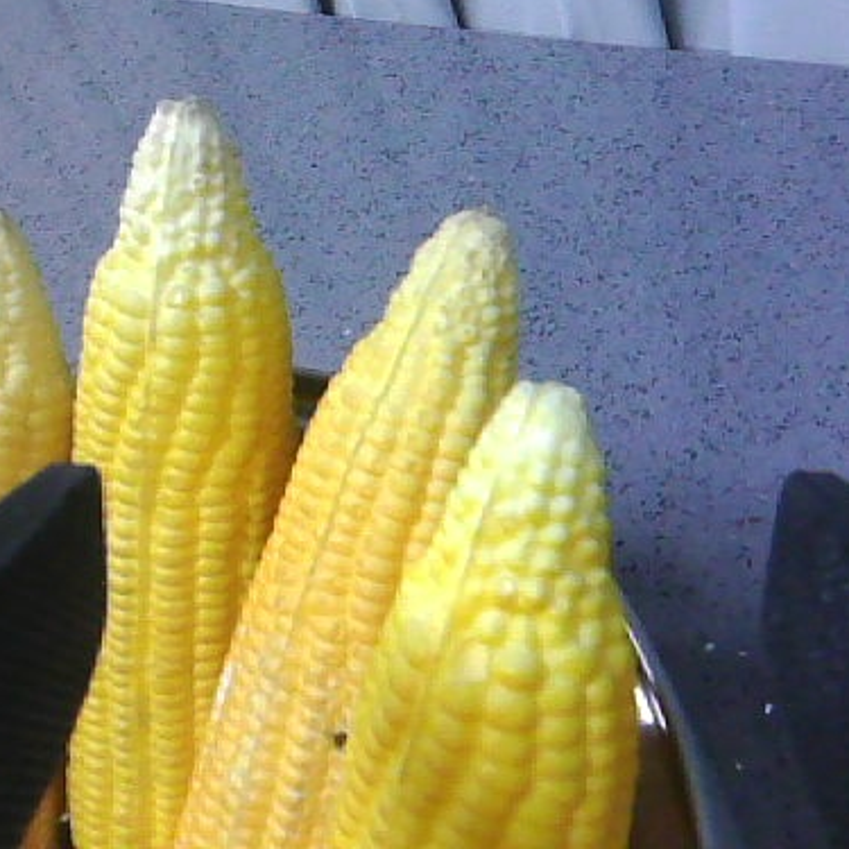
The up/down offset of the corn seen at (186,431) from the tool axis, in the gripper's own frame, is 35 millimetres down.
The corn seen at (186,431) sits 109 millimetres from the gripper's fingertips.
